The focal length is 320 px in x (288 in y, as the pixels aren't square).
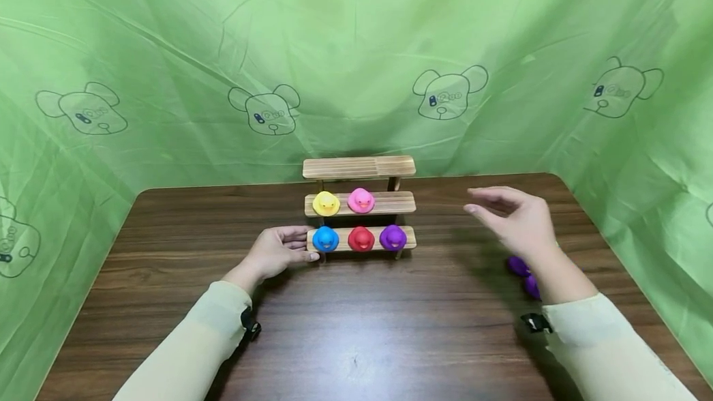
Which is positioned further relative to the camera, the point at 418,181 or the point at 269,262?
the point at 418,181

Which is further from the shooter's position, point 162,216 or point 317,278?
point 162,216

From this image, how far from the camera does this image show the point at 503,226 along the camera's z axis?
479mm

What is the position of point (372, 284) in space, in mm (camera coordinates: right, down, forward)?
(28, 172, 583)

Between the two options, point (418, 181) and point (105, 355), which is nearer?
point (105, 355)

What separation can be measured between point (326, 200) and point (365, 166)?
10.2cm

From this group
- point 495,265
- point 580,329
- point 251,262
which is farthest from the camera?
point 495,265

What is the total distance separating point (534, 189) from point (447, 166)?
226 millimetres

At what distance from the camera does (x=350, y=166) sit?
0.569 m

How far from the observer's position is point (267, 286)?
571 mm

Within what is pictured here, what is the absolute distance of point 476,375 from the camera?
1.605 ft

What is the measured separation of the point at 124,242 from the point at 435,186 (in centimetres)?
71.1

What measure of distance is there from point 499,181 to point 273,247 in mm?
581

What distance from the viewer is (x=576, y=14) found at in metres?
0.487

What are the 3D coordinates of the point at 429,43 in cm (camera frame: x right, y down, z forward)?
(10.4, -25.3, 47.5)

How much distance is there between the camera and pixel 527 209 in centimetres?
46.6

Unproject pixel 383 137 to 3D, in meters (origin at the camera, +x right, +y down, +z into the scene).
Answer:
(0.053, -0.139, 0.644)

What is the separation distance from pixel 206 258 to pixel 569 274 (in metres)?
0.605

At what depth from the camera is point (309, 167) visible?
0.563 metres

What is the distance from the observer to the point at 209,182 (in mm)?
700

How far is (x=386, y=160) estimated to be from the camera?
584 millimetres

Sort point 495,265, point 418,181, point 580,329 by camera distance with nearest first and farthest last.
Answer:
point 580,329 < point 495,265 < point 418,181

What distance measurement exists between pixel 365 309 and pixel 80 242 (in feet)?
1.730
